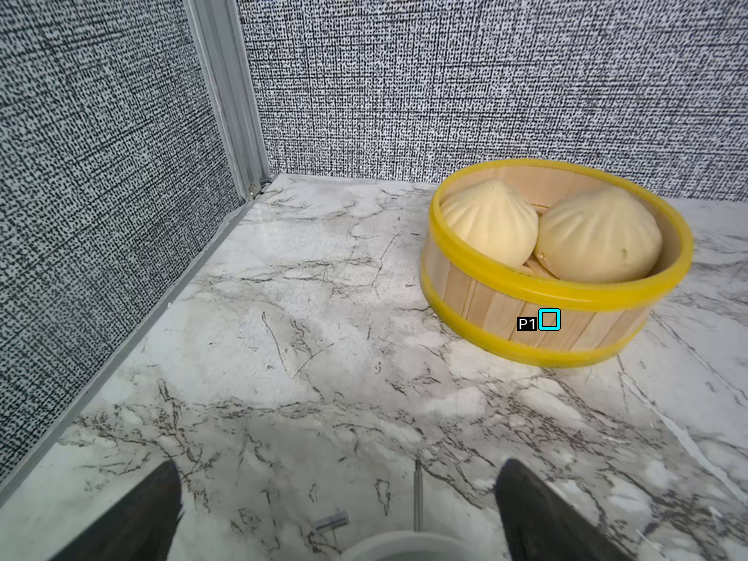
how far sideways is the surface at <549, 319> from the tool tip 130 millimeters to the right, approximately.
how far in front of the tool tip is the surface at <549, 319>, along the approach Around 103 millimeters forward.
